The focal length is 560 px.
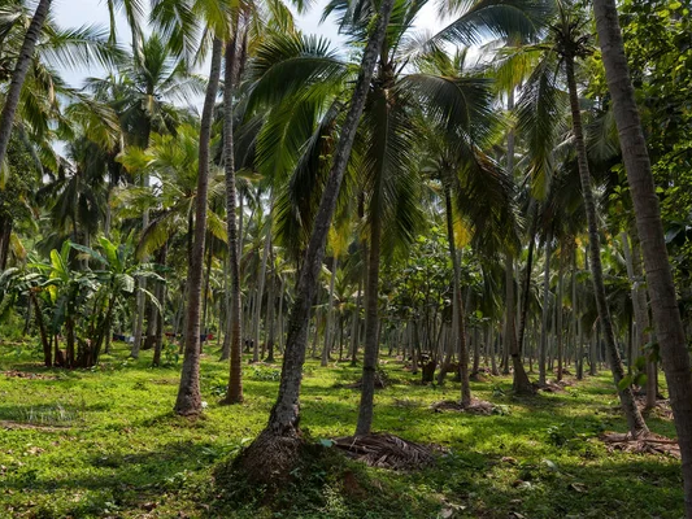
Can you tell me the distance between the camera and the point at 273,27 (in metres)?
11.6

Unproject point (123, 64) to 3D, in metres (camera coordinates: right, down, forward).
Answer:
(-5.23, -4.60, 13.29)

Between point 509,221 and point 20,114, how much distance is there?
39.2 feet

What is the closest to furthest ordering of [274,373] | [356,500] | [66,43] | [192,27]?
1. [356,500]
2. [192,27]
3. [66,43]
4. [274,373]

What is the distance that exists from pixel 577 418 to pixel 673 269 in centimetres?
1015

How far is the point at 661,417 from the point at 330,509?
40.5 feet

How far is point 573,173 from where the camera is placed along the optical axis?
1525 cm

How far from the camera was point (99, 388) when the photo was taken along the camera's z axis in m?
13.2

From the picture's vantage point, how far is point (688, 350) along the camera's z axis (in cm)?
407

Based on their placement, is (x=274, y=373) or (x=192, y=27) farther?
(x=274, y=373)

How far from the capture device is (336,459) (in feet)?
20.9

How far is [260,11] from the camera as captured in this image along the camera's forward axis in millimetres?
11370

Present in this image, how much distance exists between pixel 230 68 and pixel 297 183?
14.2 ft

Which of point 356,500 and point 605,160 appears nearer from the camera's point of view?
point 356,500

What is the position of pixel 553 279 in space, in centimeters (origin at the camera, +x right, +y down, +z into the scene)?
(1362, 132, 3670)

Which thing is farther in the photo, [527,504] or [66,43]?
[66,43]

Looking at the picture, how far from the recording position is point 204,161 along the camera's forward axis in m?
10.8

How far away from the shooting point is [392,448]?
8111 millimetres

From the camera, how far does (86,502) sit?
17.6 ft

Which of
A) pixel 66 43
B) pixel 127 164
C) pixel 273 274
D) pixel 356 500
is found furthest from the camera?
pixel 273 274

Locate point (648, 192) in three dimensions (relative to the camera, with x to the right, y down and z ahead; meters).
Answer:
(2.20, -0.49, 4.07)

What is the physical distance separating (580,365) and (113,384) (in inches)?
948

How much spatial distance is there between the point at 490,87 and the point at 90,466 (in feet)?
26.2
